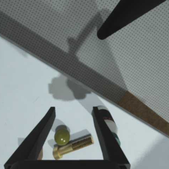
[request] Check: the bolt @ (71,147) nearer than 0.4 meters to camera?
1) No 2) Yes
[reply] 2)
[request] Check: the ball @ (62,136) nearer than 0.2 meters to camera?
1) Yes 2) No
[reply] 2)
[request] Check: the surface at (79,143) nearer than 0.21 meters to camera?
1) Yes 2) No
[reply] 2)
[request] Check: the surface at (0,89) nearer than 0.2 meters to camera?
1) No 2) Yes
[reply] 1)
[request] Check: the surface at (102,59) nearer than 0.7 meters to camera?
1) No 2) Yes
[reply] 1)
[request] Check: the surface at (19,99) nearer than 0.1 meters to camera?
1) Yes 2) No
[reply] 2)
